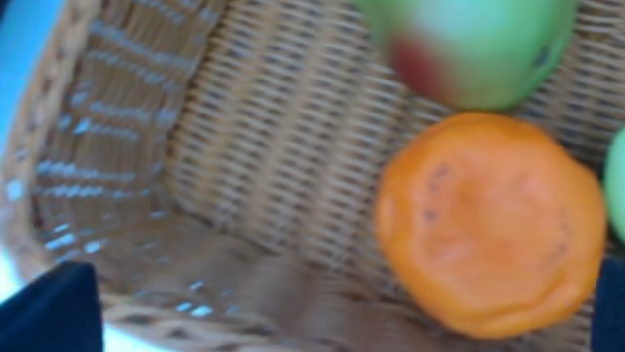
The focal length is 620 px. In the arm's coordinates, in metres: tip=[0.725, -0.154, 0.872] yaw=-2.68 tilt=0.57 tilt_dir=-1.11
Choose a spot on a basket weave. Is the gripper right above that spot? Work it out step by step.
Basket weave: pixel (210, 123)
Spot straight below the gripper: (342, 270)
Offset right in the picture ≈ -0.052 m
Offset up in the picture ≈ 0.058 m
Picture right, in the arm's axes = (cos(yaw), sin(yaw)) = (cos(-2.68), sin(-2.68)) = (-0.895, -0.445)
Picture up, in the arm's axes = (-sin(yaw), cos(yaw)) = (0.445, -0.895)
Move = offset right * picture right + offset up * picture up = -0.052 * (-0.895, -0.445) + 0.058 * (0.445, -0.895) = (0.072, -0.029) m
New position = tip + move = (0.725, -0.154) + (0.072, -0.029) = (0.797, -0.183) m
Distance to move = sqrt(0.072^2 + (-0.029)^2) = 0.078 m
Lined up (within 0.02 m)? 0.078 >= 0.02, so no
